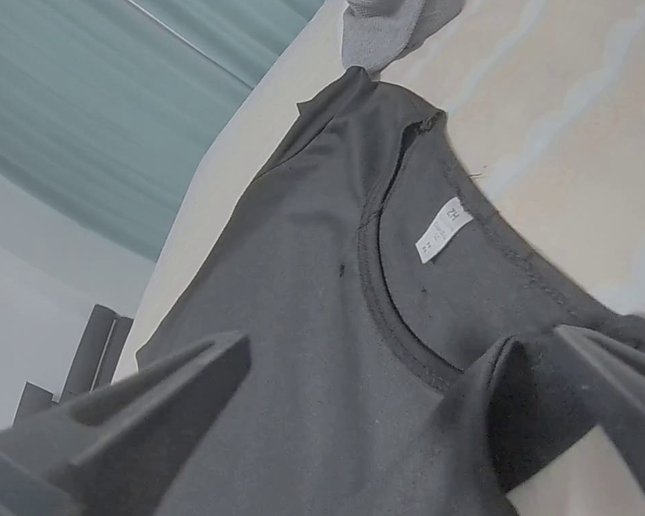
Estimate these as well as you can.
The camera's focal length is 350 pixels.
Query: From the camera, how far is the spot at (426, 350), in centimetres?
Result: 14.3 cm
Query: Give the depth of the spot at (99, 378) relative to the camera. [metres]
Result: 2.013 m
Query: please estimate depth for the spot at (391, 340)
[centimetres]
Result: 15.9 cm
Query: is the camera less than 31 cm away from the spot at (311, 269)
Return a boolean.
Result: true
